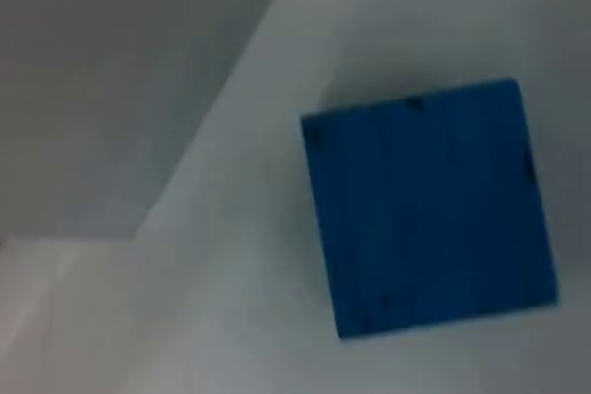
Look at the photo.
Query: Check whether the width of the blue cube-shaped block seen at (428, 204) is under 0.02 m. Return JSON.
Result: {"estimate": false}
